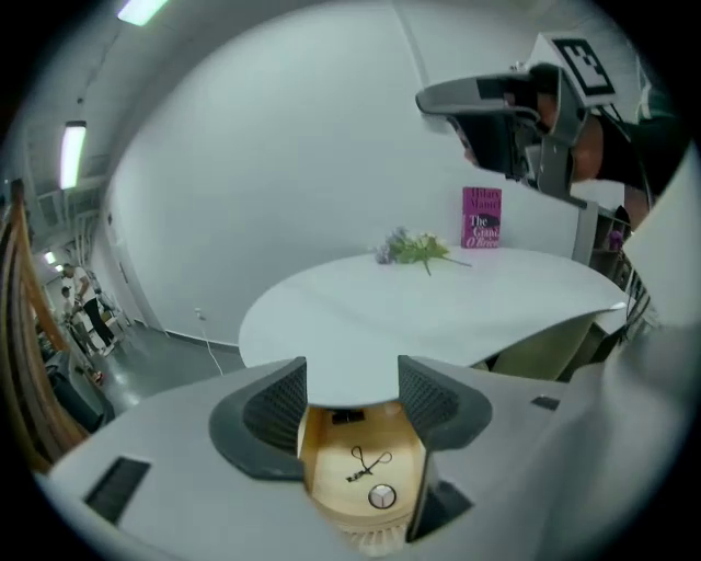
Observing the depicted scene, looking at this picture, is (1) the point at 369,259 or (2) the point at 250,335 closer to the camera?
(2) the point at 250,335

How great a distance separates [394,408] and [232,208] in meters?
1.049

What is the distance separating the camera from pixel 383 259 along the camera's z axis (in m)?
0.545

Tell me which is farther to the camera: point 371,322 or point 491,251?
point 491,251

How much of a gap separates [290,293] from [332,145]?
0.588m

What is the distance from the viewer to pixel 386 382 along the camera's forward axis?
0.589 ft

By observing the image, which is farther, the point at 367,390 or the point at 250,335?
the point at 250,335

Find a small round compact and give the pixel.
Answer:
[380, 496]

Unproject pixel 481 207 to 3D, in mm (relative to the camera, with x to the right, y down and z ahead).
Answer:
(497, -274, 506)

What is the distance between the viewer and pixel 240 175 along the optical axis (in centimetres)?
62.9

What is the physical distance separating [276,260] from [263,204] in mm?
281

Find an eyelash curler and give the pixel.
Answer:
(367, 469)

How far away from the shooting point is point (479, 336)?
21.0cm

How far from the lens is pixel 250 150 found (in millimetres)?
574

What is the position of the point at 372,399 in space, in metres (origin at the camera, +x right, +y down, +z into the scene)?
(0.024, 0.138, 0.163)

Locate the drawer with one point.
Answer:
[329,460]

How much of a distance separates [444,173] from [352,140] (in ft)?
1.257

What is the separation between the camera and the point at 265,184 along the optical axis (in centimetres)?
64.1

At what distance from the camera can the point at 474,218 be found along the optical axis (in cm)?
53.1

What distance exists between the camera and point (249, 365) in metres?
0.220
